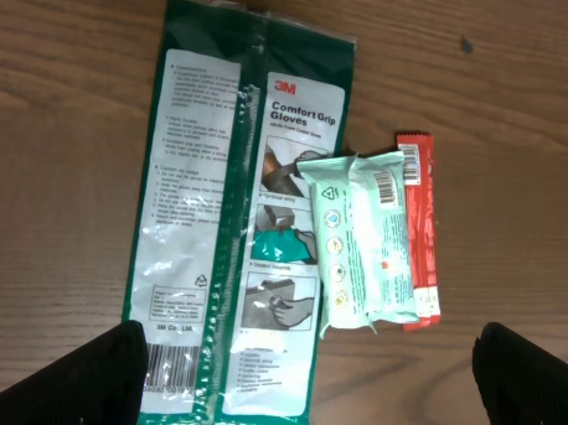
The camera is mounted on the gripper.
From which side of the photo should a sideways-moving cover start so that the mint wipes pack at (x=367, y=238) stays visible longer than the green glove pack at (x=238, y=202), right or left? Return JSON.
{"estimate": "left"}
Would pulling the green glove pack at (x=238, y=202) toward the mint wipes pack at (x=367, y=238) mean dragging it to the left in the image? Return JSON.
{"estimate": "no"}
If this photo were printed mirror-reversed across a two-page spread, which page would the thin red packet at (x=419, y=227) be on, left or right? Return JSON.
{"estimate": "left"}
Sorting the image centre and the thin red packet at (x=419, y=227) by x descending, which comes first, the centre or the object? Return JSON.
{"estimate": "the object"}
